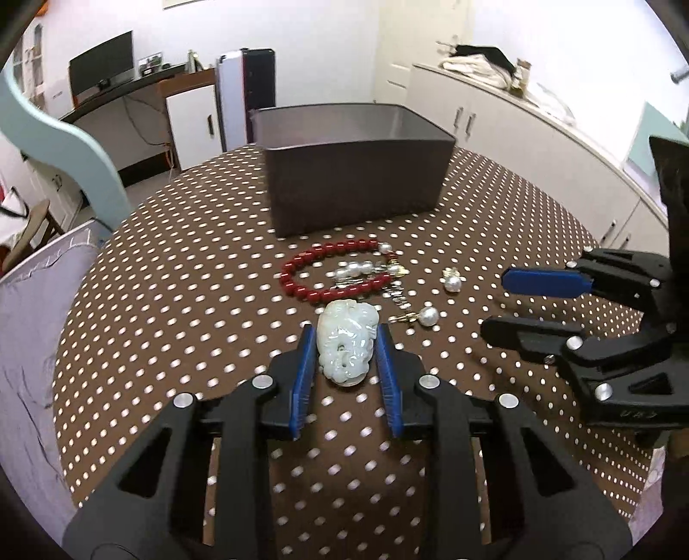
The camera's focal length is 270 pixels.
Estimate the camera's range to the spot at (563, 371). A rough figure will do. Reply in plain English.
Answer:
Close to 8 centimetres.
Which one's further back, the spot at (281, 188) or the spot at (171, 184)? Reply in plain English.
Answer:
Looks like the spot at (171, 184).
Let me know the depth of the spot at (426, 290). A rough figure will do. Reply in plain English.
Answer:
Looks like 16 centimetres.
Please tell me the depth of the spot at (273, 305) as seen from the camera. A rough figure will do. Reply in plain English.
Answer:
Its depth is about 15 centimetres.
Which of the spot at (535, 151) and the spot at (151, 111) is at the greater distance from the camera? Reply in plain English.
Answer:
Looks like the spot at (151, 111).
